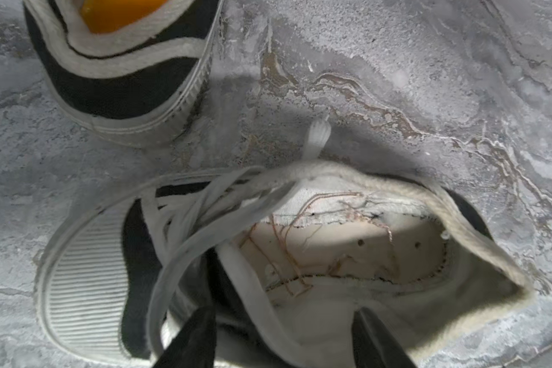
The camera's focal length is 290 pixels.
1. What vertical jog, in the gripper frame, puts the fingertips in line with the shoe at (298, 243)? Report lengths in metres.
The gripper should go 0.037 m down.
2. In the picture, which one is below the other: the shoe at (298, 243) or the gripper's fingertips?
In the picture, the gripper's fingertips are below the shoe at (298, 243).
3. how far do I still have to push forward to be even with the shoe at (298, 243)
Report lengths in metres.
About 0.080 m, forward only.
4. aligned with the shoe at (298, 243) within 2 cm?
No.
